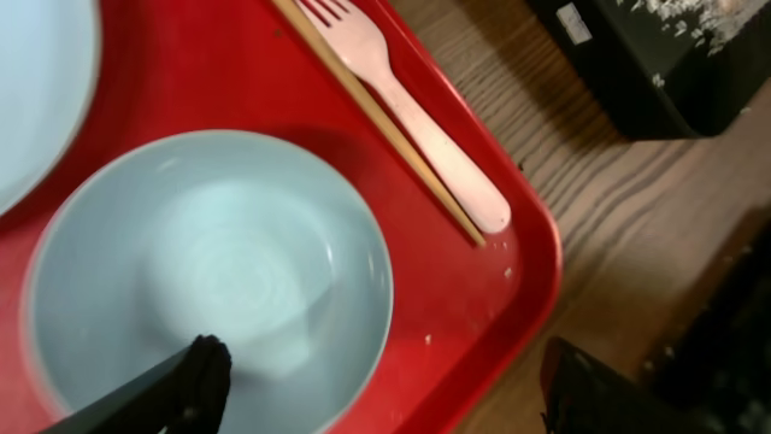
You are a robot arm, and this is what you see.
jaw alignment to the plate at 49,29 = left 13.7 centimetres, up 7.2 centimetres
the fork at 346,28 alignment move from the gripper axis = left 1.9 centimetres, up 7.2 centimetres
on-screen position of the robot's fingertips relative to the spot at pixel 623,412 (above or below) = above
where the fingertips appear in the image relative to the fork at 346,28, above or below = below
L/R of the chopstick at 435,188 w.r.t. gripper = right
